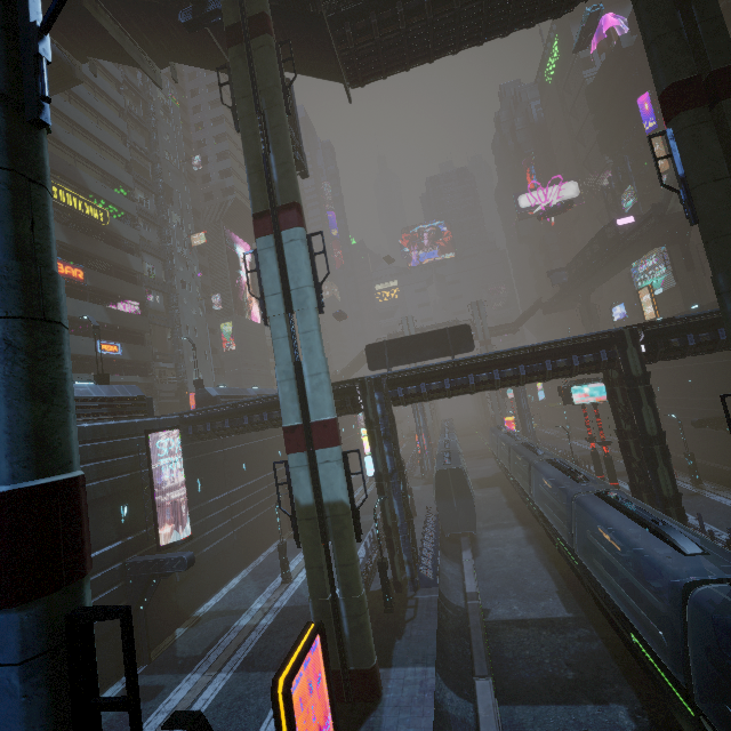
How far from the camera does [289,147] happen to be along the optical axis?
51.1 ft

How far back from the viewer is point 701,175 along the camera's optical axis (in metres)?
11.8

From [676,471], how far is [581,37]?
143ft

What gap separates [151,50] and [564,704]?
4095 cm

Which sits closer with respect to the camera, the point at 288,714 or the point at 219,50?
the point at 288,714

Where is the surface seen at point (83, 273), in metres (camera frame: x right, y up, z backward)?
(-23.06, 7.53, -29.94)

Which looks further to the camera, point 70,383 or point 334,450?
point 334,450

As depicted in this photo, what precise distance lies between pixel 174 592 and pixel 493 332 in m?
66.2

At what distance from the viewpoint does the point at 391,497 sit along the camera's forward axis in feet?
76.2

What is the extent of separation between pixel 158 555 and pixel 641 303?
51.6m

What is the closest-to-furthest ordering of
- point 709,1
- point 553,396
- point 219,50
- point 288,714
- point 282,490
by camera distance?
point 288,714 < point 709,1 < point 219,50 < point 282,490 < point 553,396

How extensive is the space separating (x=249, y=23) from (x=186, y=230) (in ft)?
127

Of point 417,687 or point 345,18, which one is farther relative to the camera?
point 345,18

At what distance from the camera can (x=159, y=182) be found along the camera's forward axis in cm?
4294

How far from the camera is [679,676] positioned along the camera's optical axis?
9570mm

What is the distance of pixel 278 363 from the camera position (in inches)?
583

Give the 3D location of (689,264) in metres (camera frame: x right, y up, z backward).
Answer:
(32.56, 10.16, -36.75)

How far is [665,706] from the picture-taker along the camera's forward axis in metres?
12.2

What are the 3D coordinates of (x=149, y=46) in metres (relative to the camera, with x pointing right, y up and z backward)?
(-14.27, 21.04, -24.09)

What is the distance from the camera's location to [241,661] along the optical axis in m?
16.7

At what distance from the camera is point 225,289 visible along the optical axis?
55031 mm

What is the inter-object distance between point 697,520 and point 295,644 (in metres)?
26.3

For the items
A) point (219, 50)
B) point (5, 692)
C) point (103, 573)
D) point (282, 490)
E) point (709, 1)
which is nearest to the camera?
point (5, 692)
